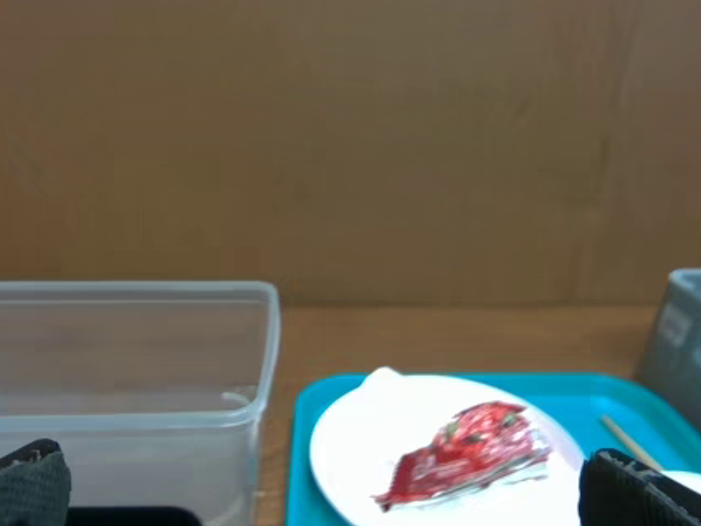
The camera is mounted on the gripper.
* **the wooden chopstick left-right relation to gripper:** Right
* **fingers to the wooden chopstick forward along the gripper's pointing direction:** 24.8 cm
